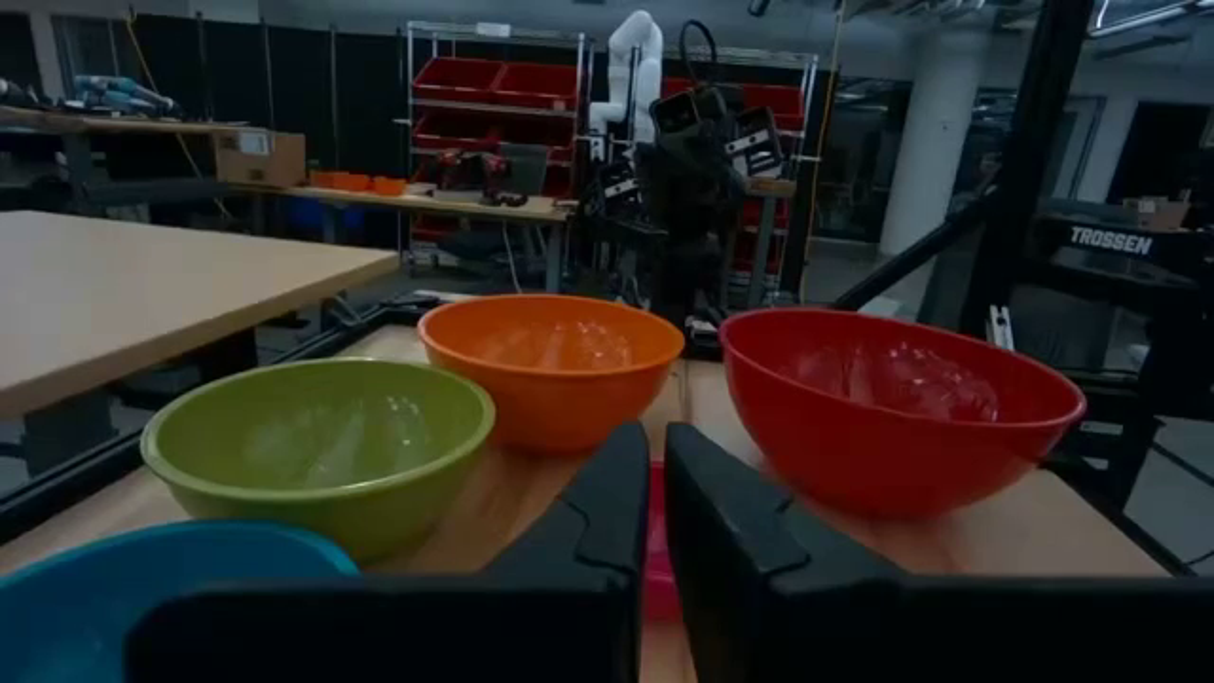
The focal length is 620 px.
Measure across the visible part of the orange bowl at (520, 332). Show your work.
True size ≈ 16.0 cm
Edges: (458, 373), (668, 373)
Apparent size = 668 - 458 = 210 px
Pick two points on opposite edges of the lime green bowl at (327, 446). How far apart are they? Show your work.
True size ≈ 17.2 cm
Edges: (171, 404), (462, 481)
Apparent size = √((462 - 171)² + (481 - 404)²) = 301 px
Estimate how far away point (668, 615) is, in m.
0.343
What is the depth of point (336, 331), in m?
0.695
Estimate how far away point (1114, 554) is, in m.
0.431
